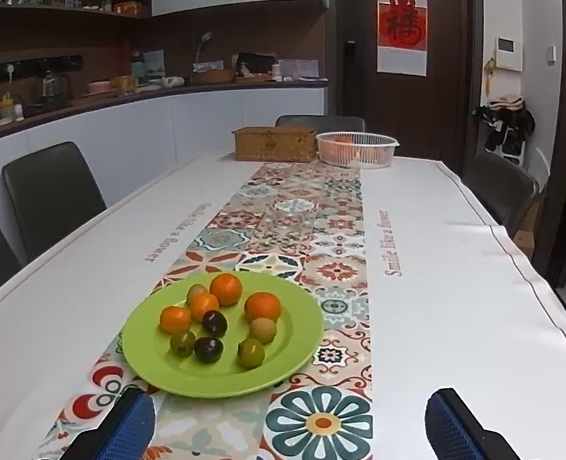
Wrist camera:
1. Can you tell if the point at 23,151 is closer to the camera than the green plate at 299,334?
Nope
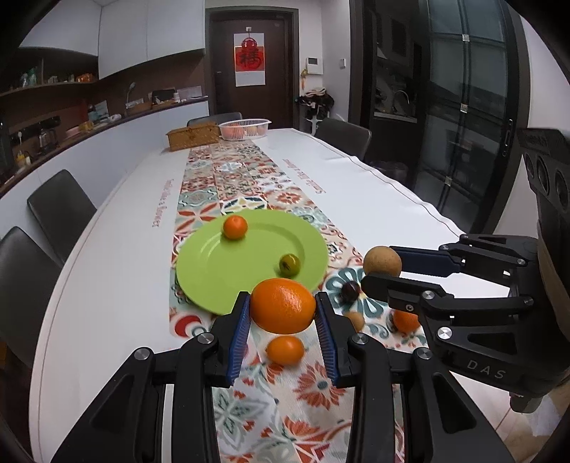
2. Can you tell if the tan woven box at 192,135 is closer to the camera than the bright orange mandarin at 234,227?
Nope
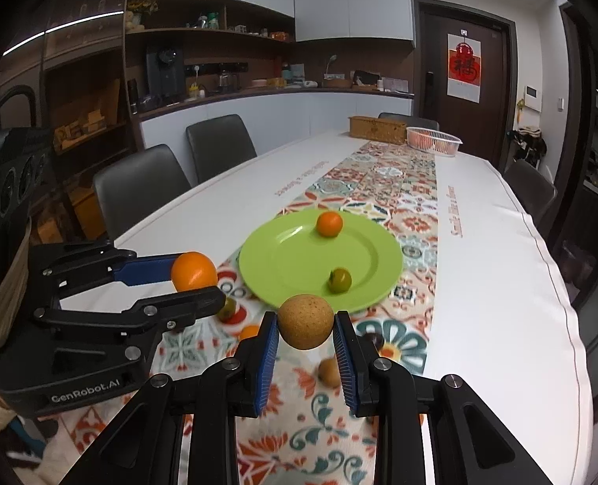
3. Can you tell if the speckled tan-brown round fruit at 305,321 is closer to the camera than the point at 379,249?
Yep
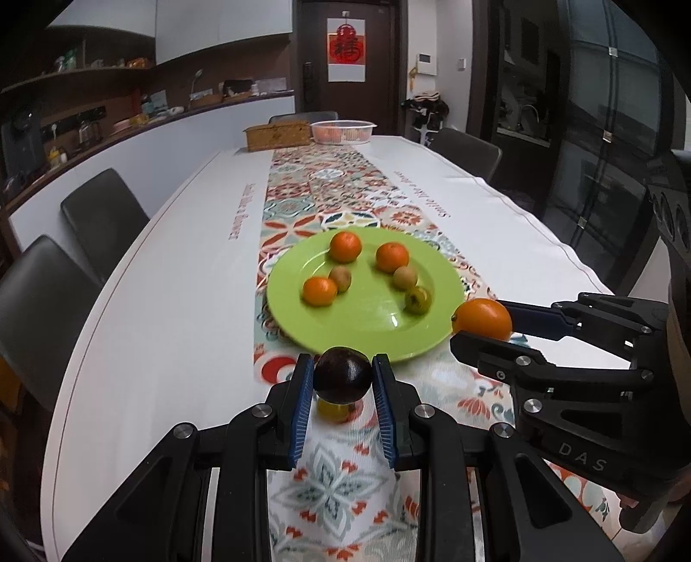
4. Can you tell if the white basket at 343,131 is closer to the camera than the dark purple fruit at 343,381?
Nope
